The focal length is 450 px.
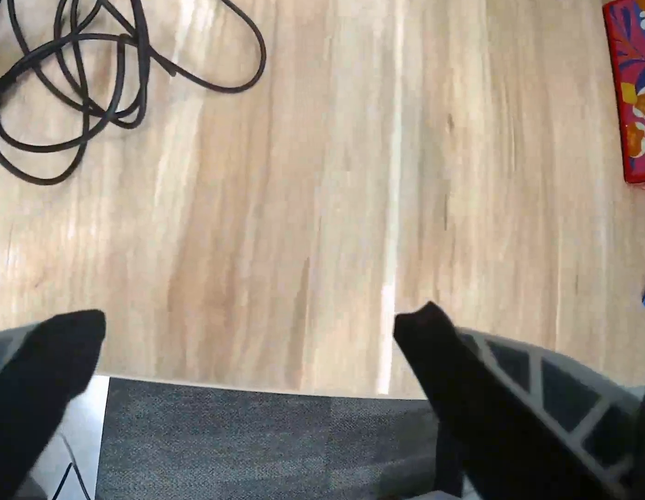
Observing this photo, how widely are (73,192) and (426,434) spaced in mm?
1333

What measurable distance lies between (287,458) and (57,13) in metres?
1.10

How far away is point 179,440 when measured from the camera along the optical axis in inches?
37.47

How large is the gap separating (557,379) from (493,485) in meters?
0.02

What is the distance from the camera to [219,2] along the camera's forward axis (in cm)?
25.6

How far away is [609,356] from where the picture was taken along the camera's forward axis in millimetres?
472

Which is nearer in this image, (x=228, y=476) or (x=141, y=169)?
(x=141, y=169)

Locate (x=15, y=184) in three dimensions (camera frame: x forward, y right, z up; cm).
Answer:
(19.7, -15.1, 3.1)

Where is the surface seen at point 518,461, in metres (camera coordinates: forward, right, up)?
(0.076, 0.033, -0.035)

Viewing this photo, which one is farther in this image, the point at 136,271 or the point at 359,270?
the point at 359,270

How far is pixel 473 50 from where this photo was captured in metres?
0.38

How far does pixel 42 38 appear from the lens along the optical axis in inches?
7.95

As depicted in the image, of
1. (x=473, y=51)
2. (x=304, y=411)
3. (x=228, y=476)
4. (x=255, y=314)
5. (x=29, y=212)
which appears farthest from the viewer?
(x=304, y=411)

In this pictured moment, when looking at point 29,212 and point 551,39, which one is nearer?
point 29,212

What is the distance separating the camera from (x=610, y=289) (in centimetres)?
47.5

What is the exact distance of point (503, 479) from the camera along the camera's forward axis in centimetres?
7.9

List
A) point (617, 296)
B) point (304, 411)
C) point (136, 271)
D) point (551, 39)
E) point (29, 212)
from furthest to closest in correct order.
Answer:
1. point (304, 411)
2. point (617, 296)
3. point (551, 39)
4. point (136, 271)
5. point (29, 212)

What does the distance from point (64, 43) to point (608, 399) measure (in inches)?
10.03

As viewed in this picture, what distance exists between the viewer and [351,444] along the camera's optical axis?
1205 millimetres

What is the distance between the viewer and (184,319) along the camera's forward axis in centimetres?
24.3

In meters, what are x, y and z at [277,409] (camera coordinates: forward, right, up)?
(1.084, -0.099, -0.381)

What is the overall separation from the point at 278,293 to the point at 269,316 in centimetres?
1.5
